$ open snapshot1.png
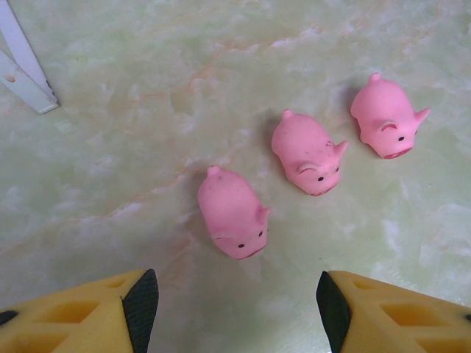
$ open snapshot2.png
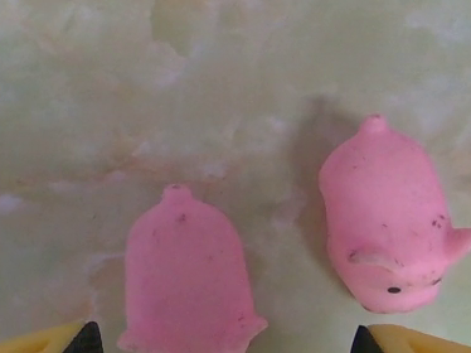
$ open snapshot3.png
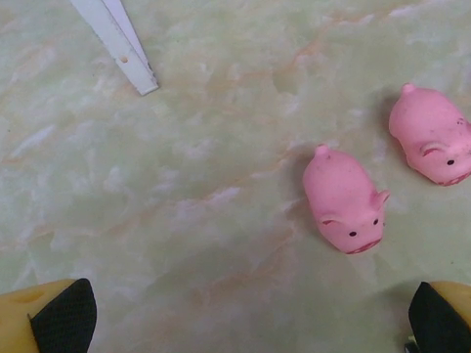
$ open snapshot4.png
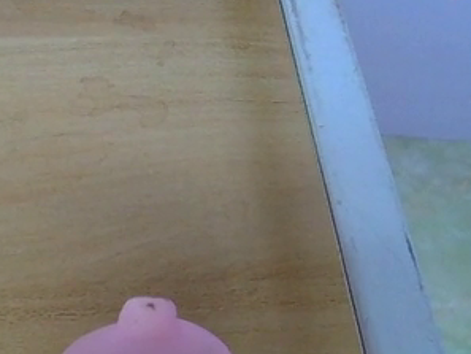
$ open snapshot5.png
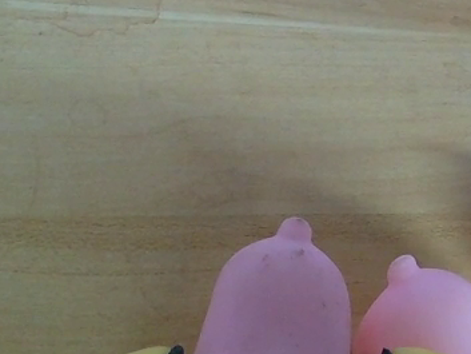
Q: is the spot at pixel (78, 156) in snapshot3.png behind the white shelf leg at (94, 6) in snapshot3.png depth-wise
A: yes
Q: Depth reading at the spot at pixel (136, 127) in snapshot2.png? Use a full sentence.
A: Relative to the camera, the spot at pixel (136, 127) in snapshot2.png sits at a depth of 0.142 m.
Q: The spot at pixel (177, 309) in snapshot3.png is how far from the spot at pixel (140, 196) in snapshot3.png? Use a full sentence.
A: The actual distance between the spot at pixel (140, 196) in snapshot3.png and the spot at pixel (177, 309) in snapshot3.png is close to 0.062 m.
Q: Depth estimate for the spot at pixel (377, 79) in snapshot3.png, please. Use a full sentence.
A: From where the picture was taken, the spot at pixel (377, 79) in snapshot3.png is about 0.208 m away.
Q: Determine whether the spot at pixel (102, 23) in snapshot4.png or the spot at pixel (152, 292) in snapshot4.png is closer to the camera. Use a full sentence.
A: In the comparison between the spot at pixel (102, 23) in snapshot4.png and the spot at pixel (152, 292) in snapshot4.png, the closer to the camera is the spot at pixel (152, 292) in snapshot4.png.
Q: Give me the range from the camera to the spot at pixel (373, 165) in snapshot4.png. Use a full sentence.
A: The camera sees the spot at pixel (373, 165) in snapshot4.png at a depth of 0.120 m.
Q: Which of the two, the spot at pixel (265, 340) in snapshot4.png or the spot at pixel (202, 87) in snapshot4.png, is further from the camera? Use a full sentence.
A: Checking the spot at pixel (265, 340) in snapshot4.png against the spot at pixel (202, 87) in snapshot4.png, the farther from the camera turns out to be the spot at pixel (202, 87) in snapshot4.png.
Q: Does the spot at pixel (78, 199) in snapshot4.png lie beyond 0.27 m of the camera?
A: no
